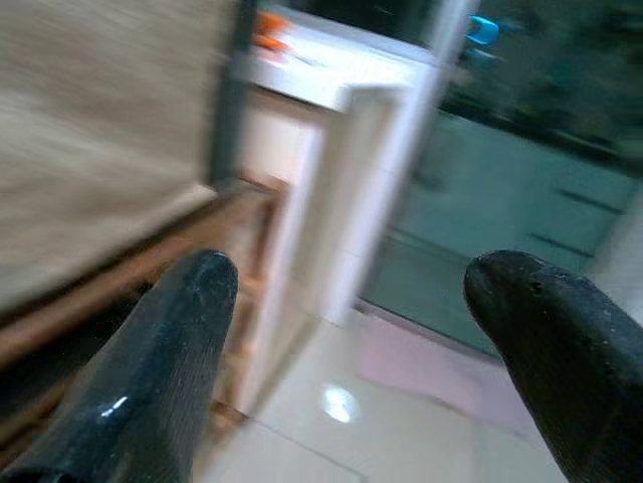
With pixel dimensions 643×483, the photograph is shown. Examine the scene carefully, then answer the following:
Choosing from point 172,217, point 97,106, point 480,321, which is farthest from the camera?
point 172,217

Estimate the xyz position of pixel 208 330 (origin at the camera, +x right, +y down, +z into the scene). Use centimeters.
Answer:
(-2.2, 1.9, 7.9)

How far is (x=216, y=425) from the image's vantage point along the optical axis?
2.765ft

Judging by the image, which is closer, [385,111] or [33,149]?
[33,149]

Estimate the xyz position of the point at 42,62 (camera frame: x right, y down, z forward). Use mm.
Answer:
(-161, -98, 232)

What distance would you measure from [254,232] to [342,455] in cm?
58.1

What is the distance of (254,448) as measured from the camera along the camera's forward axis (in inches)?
34.83

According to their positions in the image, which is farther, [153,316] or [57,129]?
[57,129]

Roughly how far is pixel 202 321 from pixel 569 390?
65 millimetres

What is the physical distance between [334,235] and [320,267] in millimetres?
86

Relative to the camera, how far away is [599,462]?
0.208 ft

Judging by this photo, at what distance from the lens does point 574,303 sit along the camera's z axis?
6.9 cm

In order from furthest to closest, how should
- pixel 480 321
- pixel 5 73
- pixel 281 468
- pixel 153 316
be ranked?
pixel 281 468, pixel 5 73, pixel 480 321, pixel 153 316

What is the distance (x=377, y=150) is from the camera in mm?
1080

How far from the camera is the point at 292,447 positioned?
0.906 metres

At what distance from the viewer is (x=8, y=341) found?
267 millimetres

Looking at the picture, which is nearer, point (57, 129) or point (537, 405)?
point (537, 405)

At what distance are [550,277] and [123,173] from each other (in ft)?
1.041

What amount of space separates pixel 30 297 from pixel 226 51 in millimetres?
278

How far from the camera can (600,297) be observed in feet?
0.232

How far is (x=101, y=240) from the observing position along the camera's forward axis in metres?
0.318

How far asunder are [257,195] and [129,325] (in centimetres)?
52.3

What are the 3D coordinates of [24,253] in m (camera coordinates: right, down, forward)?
(-0.191, 0.012, 0.258)
